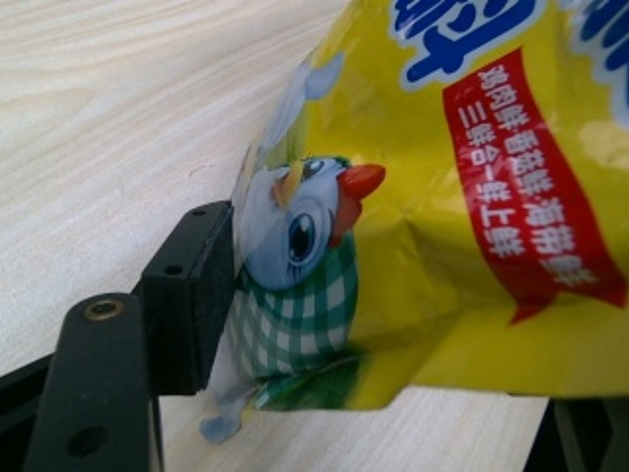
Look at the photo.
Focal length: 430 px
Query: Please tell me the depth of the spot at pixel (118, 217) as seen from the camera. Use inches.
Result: About 6.4in.
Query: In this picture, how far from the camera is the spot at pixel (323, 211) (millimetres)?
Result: About 78mm.
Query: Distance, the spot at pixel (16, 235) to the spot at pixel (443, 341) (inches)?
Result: About 5.9in.
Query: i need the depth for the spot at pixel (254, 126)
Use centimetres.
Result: About 21.0cm.
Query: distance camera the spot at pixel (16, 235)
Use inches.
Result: About 5.8in.
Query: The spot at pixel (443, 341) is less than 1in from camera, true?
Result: No.
